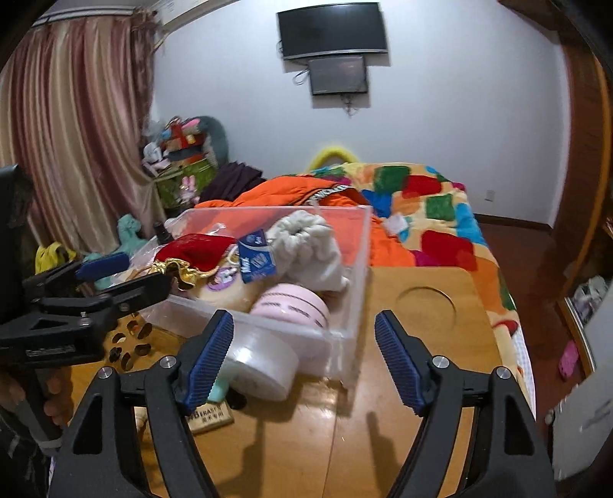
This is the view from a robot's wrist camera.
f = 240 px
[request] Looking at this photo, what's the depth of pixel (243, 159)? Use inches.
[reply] 71.0 inches.
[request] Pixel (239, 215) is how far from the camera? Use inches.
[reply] 11.4 inches.
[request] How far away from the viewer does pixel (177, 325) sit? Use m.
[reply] 0.203 meters.
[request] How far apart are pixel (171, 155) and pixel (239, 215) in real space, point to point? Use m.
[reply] 1.728 meters.
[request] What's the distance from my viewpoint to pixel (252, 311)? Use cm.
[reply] 16.7 centimeters.
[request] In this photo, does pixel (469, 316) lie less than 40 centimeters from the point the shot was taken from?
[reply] Yes.
